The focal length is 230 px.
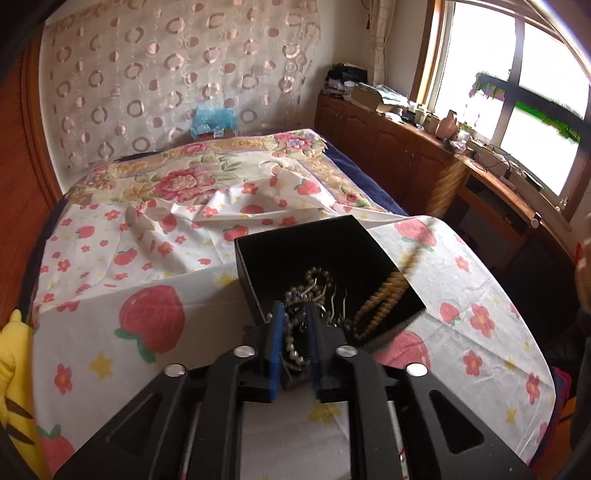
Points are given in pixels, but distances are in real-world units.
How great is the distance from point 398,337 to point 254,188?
0.757 metres

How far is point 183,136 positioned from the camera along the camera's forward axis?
5.015 ft

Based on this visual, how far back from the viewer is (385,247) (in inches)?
11.61

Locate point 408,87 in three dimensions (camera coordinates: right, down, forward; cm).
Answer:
(93.8, -135.9, 134.0)

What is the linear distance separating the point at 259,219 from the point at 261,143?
672 mm

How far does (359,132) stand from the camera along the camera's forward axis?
153.7cm

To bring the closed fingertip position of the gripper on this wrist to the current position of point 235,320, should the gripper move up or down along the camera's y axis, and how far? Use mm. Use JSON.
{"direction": "down", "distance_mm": 30}

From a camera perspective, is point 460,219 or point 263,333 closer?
point 263,333

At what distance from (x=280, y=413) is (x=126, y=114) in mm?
1985

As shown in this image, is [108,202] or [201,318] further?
[108,202]

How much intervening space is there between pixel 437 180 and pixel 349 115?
90.9 cm

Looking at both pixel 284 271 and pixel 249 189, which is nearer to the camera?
pixel 284 271

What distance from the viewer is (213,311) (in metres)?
0.203

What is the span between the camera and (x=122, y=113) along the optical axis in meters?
1.102

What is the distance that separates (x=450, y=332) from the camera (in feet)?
0.692

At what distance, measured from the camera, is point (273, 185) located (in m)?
0.789

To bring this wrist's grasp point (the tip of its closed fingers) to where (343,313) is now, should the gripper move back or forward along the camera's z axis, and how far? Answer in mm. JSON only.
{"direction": "forward", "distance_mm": 83}

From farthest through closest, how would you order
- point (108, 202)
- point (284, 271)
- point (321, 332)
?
point (108, 202), point (284, 271), point (321, 332)

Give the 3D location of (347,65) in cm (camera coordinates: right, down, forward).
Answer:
(45.9, -163.0, 145.3)

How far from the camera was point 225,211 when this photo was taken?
71.4cm

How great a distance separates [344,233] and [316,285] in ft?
0.209

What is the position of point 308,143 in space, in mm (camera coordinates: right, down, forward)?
(79, -608, 1179)

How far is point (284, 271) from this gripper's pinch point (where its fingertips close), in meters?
0.104

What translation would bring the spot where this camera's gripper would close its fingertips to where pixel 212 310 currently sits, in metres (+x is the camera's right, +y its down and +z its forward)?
(-0.079, 0.022, 0.073)

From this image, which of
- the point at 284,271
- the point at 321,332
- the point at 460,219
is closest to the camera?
the point at 321,332

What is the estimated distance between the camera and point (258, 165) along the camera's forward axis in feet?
3.233

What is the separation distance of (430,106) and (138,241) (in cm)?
216.0
